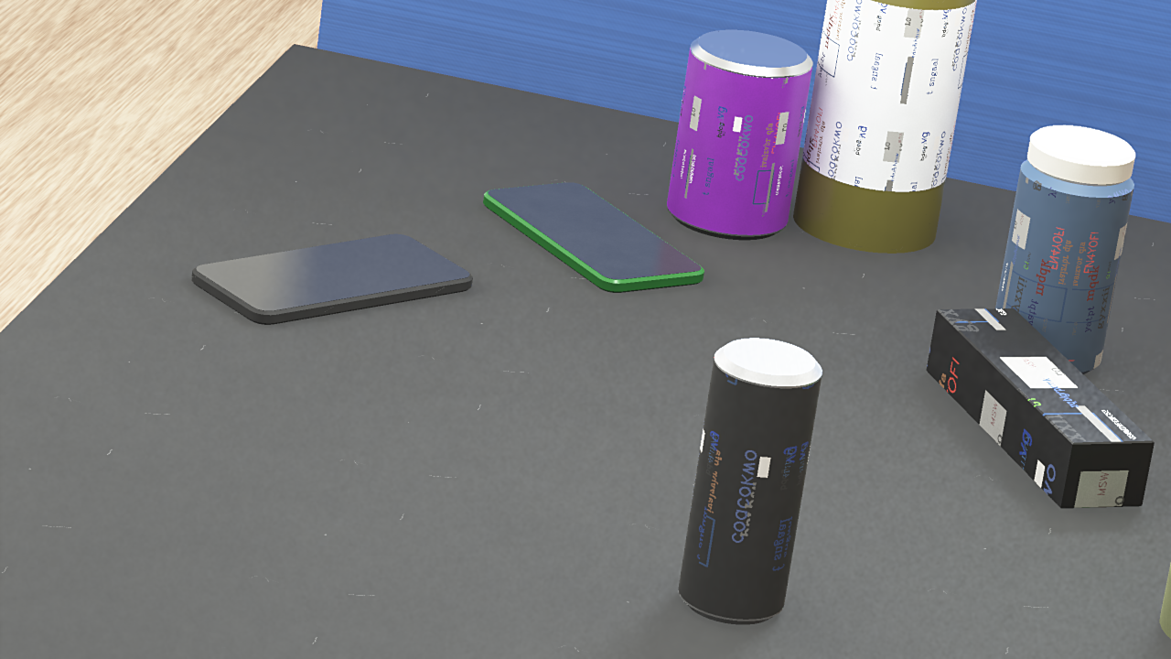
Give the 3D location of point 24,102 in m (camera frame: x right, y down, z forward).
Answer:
(-0.592, -0.240, 4.830)

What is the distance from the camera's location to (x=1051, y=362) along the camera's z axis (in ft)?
8.278

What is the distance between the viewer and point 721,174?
2.726 meters

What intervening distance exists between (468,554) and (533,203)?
19.12 inches

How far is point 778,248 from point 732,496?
0.536m

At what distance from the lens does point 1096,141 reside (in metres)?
2.587

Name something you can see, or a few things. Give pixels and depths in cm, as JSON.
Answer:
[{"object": "jar", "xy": [1068, 238], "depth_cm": 256.8}, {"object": "can", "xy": [739, 135], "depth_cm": 271.5}]

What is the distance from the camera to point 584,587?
7.440 feet

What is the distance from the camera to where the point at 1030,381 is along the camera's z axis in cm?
249.4

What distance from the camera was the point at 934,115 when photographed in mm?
2733

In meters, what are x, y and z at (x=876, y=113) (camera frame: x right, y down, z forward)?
(0.173, -0.128, 2.723)

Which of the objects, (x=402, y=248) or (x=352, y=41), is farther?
(x=352, y=41)

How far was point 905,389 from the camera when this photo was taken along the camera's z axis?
2.562 meters

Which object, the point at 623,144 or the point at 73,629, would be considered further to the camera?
the point at 623,144

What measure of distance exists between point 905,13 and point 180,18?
2.536 meters

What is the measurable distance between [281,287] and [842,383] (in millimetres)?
318

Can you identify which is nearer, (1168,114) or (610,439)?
(610,439)

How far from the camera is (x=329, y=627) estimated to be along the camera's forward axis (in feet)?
7.181
